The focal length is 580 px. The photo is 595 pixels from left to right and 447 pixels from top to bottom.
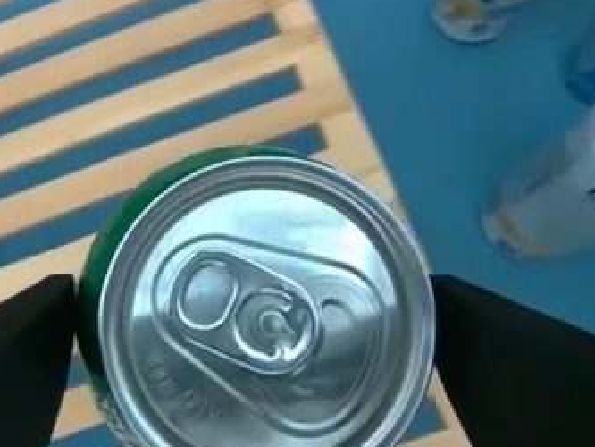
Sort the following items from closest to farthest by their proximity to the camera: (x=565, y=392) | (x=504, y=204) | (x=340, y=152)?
(x=565, y=392)
(x=340, y=152)
(x=504, y=204)

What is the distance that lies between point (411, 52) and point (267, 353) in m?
0.366

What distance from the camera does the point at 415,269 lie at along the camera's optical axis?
102 millimetres

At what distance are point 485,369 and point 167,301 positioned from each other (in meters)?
0.050

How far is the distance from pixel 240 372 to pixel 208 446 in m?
0.012

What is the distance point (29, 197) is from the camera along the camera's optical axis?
223 millimetres

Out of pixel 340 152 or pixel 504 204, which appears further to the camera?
pixel 504 204

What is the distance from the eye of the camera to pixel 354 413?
0.097m

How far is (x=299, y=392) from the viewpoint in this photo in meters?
0.095

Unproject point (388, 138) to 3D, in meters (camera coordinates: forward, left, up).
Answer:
(0.408, -0.060, 0.058)

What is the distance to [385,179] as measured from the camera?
0.751ft

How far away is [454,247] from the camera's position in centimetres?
39.3

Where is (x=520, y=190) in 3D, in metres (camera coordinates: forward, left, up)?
(0.333, -0.117, 0.018)

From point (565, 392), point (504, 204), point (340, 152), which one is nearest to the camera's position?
point (565, 392)

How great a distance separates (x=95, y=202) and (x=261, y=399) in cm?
15.6

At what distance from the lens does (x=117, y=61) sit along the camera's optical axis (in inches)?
9.37

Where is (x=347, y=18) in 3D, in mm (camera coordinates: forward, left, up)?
(428, -35, 150)

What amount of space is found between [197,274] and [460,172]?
335 millimetres

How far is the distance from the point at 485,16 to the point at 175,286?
1.163 ft

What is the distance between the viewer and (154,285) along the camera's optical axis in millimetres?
92

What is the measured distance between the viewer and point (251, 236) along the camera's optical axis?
0.097m

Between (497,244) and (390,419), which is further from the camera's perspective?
(497,244)

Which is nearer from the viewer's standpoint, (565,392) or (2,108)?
(565,392)
